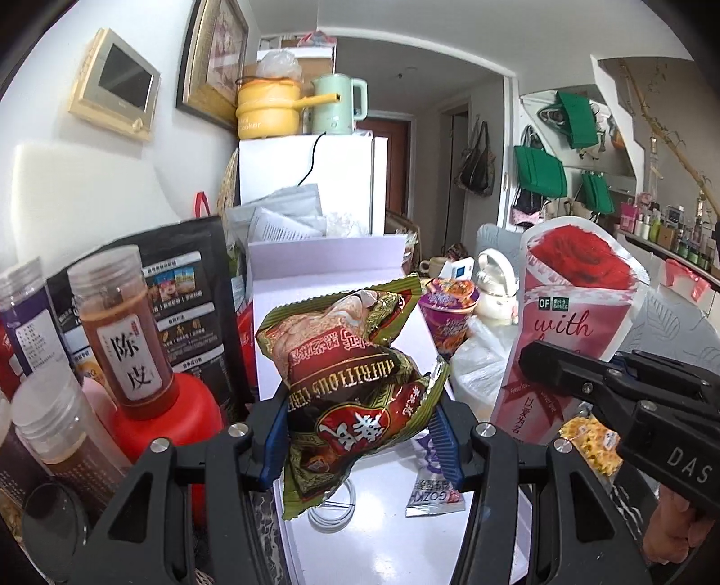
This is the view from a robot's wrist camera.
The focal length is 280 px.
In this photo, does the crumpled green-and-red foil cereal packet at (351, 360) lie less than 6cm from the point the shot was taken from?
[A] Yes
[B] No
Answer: [B]
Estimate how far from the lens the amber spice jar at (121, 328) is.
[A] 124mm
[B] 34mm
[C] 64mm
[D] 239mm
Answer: [A]
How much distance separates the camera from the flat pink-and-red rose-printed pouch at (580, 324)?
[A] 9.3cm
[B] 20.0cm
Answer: [A]
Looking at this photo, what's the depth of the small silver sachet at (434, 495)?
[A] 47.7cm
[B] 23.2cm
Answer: [B]
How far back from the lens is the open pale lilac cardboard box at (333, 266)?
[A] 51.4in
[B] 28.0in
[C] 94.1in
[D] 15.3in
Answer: [D]
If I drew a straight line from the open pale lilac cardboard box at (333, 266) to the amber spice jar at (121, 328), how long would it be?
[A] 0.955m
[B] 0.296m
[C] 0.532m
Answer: [B]
